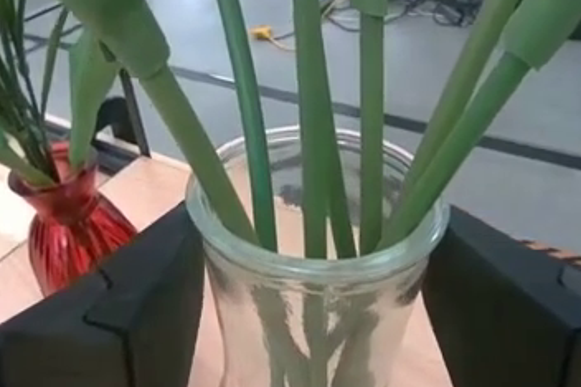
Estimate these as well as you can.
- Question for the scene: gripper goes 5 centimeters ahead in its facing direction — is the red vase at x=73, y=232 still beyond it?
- Yes.
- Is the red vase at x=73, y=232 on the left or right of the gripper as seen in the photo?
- Left.
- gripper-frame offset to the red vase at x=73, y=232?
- Left by 9.0 centimeters, down by 6.8 centimeters and forward by 10.3 centimeters.
